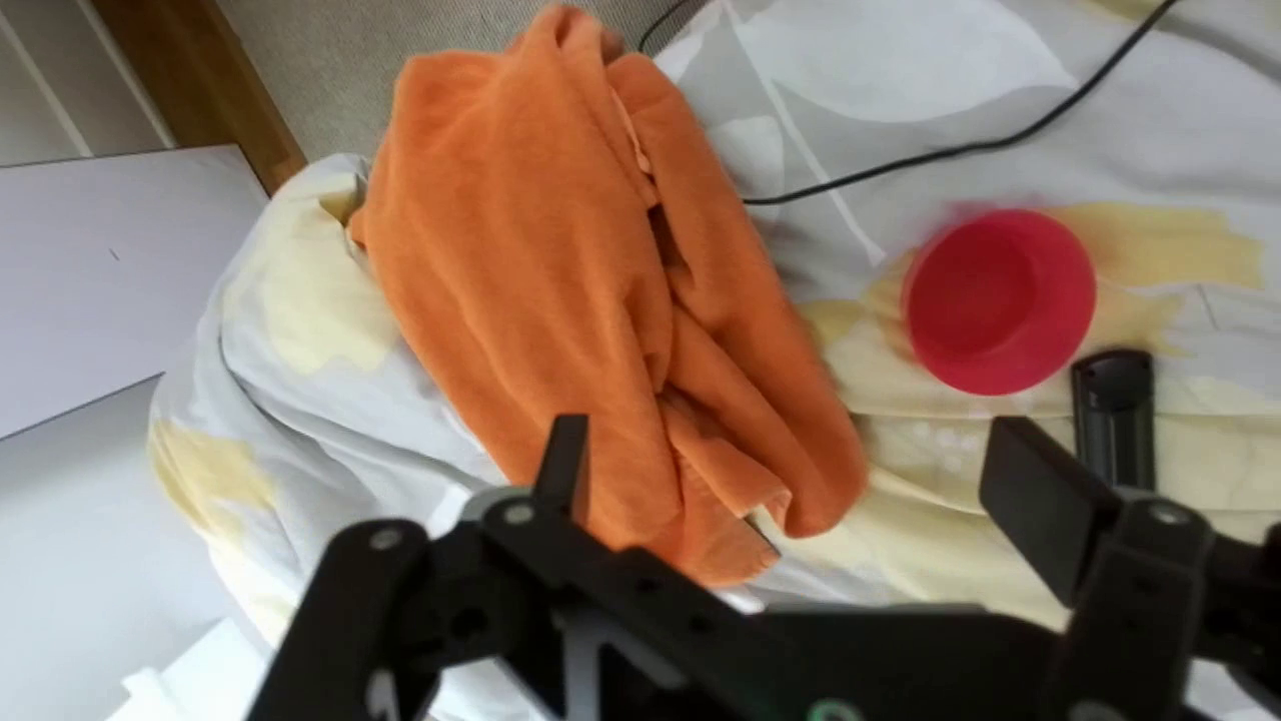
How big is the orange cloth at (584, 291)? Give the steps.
True size ≈ 51.6 cm
Edge pixels: (455, 52), (741, 580)
Size in pixels = √((741 − 455)² + (580 − 52)²) = 600 px
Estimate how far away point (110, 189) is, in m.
1.155
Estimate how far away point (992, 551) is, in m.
0.570
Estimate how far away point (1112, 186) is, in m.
0.471
